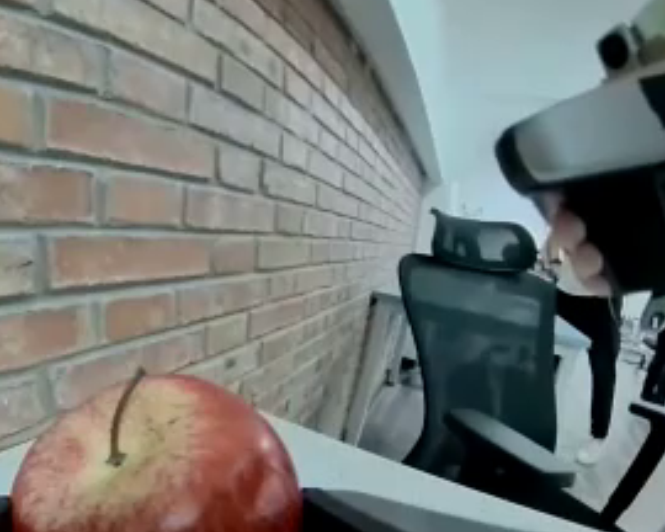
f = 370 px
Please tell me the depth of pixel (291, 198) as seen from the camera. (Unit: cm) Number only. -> 68.1
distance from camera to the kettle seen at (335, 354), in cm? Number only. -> not in frame
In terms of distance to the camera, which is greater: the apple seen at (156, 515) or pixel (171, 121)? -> pixel (171, 121)
